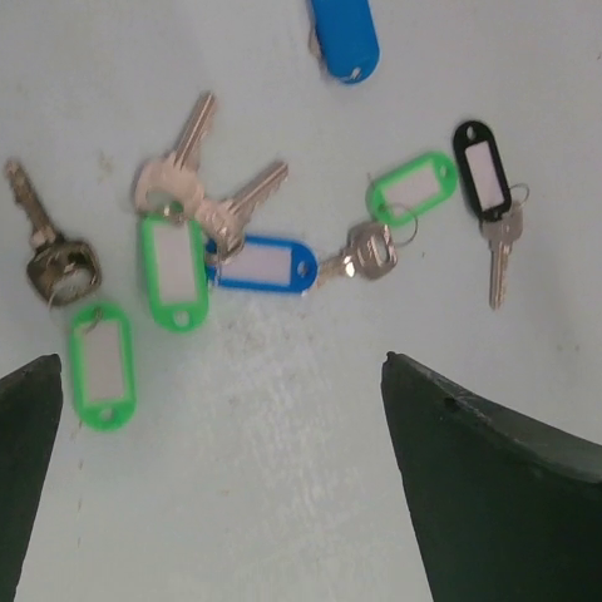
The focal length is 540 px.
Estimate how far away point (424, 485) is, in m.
0.118
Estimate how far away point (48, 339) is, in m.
0.195
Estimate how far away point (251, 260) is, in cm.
21.5
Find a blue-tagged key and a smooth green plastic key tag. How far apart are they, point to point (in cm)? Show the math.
Blue-tagged key: pixel (274, 264), depth ≈ 21.8 cm
Smooth green plastic key tag: pixel (174, 269), depth ≈ 20.7 cm
Gap in the image plane ≈ 3.9 cm
Depth gap = 21.8 - 20.7 = 1.1 cm
Total distance = √(gap in the image plane² + depth gap²) = √(3.9² + 1.1²) = 4.1 cm
